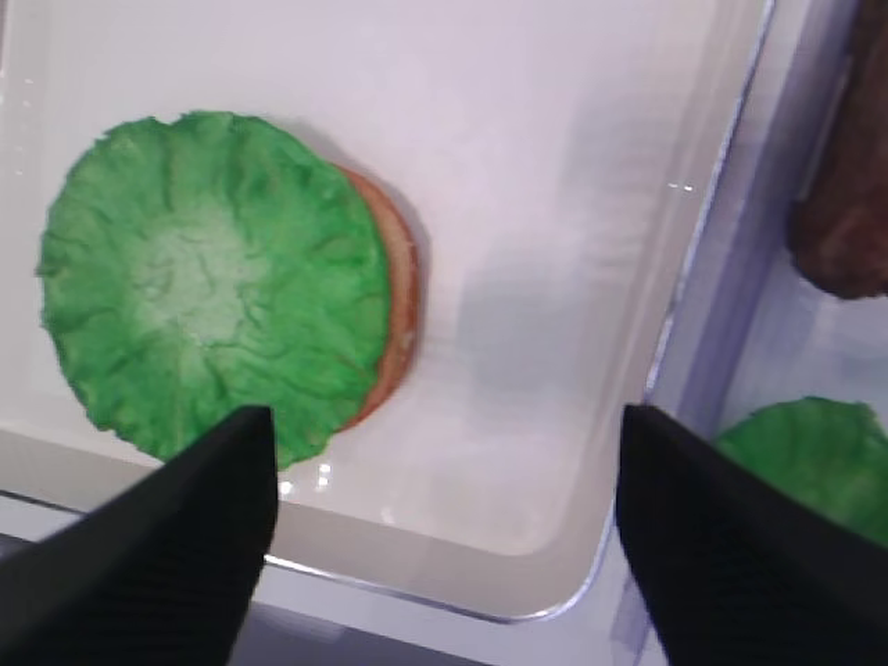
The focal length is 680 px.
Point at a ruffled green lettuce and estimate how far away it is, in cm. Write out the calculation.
Pixel: (214, 271)
Edges: (39, 275), (388, 299)
Size in the image = sqrt((388 - 39)^2 + (299 - 275)^2) = 350 px
Physical size: about 11.7 cm
Distance = focal length * physical size / size in the image = 680 * 11.7 / 350 = 22.7 cm
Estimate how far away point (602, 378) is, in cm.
23.5
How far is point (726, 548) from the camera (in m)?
0.081
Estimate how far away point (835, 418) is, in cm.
19.2
